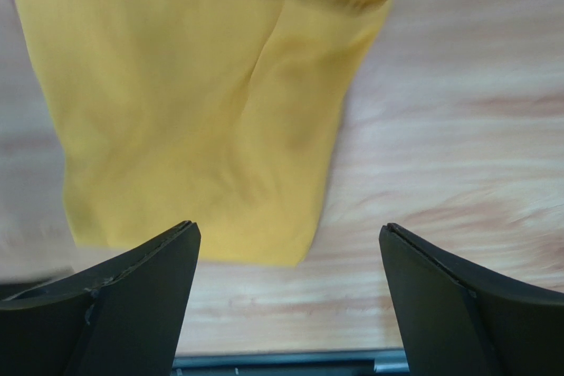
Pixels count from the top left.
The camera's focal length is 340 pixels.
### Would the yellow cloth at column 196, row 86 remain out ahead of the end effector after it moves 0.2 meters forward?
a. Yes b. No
b. No

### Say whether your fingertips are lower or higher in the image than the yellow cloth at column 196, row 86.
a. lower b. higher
a. lower

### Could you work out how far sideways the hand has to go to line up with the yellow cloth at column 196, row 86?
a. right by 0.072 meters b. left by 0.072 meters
b. left by 0.072 meters

